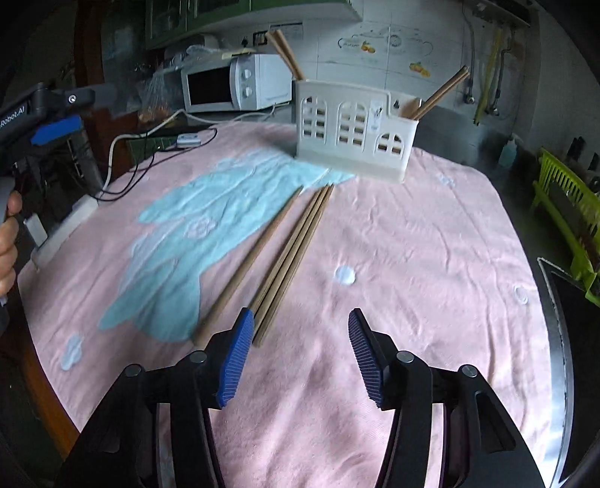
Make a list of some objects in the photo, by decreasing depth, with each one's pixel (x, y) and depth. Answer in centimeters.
1. clear plastic bag: [156, 105], 85.1 cm
2. white microwave oven: [252, 82], 67.2 cm
3. white power strip: [185, 140], 43.8 cm
4. white plastic basket: [348, 127], 30.5 cm
5. wooden chopstick: [296, 239], 23.7 cm
6. wooden chopstick: [260, 295], 18.9 cm
7. wooden chopstick: [258, 339], 16.3 cm

